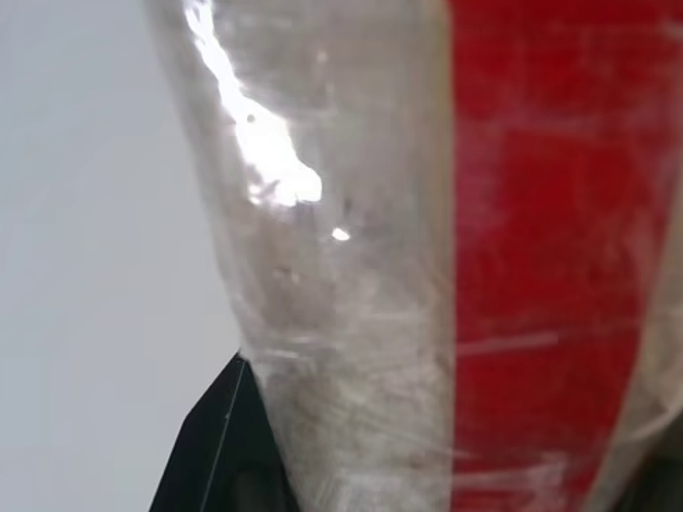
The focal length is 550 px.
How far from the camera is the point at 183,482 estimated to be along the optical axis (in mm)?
64

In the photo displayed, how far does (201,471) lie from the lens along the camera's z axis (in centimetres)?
6.4

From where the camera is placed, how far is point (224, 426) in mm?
68

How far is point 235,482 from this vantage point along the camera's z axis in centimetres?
6.4

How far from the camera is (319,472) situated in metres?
0.069

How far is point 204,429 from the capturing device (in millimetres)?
69

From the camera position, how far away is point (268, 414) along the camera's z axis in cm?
6.8

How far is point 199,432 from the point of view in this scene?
0.070 meters

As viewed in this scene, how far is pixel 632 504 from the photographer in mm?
67
